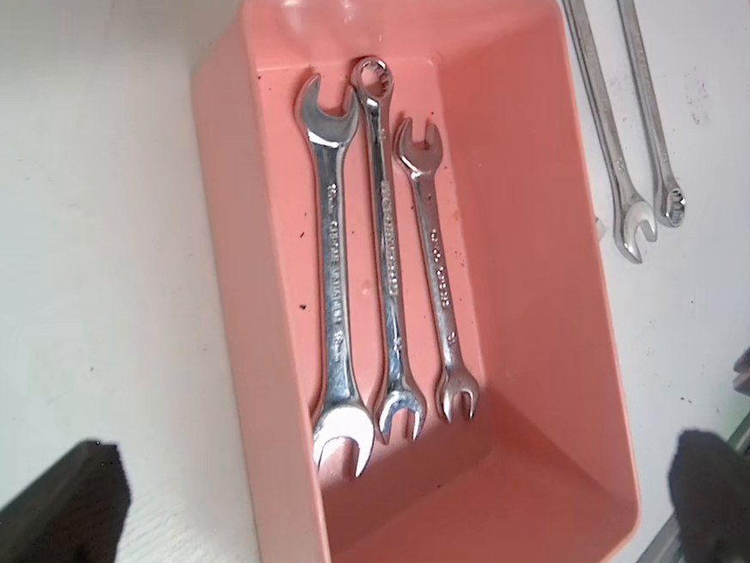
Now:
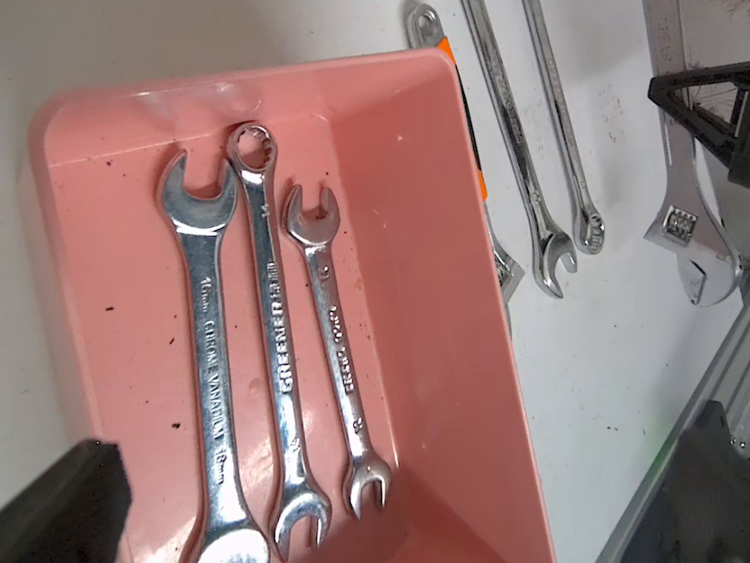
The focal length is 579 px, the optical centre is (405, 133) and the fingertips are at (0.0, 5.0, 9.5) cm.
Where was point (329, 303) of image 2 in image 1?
[430, 225]
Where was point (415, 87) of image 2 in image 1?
[523, 28]
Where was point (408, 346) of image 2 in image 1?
[501, 273]
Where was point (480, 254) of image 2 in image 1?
[579, 193]
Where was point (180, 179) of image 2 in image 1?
[314, 98]
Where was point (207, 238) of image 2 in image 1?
[333, 150]
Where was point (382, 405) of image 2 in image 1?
[473, 328]
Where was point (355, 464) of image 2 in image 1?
[447, 373]
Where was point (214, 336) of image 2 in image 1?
[336, 236]
